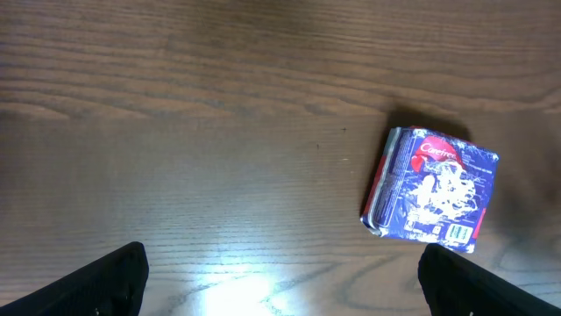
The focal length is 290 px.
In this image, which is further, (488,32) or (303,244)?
(488,32)

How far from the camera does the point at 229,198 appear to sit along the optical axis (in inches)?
12.35

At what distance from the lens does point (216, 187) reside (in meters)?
0.310

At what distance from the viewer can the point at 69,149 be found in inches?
10.91

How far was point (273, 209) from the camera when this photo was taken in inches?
12.79

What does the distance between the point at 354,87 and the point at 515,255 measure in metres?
0.344

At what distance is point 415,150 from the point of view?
11.51 inches

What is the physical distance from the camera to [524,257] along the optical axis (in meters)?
0.409

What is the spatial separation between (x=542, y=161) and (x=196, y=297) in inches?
19.52

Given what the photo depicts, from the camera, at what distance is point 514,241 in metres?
0.403

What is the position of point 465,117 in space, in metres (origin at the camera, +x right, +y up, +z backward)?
(0.238, 0.054, -0.368)

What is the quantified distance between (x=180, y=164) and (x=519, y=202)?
0.457 meters

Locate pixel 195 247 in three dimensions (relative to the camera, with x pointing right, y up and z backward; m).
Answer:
(-0.095, -0.098, -0.311)

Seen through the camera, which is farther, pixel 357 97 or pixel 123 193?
pixel 357 97

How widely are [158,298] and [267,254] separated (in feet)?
0.416

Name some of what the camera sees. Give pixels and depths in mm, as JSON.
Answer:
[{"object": "packet", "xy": [431, 195], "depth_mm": 290}]

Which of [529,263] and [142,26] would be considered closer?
[142,26]

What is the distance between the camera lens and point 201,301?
31.6 centimetres
